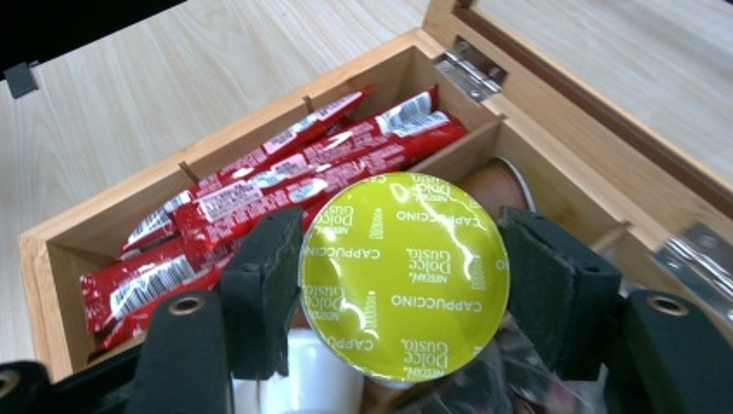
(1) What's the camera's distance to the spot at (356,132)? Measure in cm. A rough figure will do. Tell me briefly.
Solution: Roughly 19 centimeters from the viewpoint.
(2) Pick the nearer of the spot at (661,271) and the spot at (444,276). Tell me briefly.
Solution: The spot at (444,276).
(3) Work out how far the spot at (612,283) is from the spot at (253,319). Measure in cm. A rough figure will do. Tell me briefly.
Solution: Around 6 centimeters.
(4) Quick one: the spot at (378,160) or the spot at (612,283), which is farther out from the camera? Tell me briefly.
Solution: Looks like the spot at (378,160).
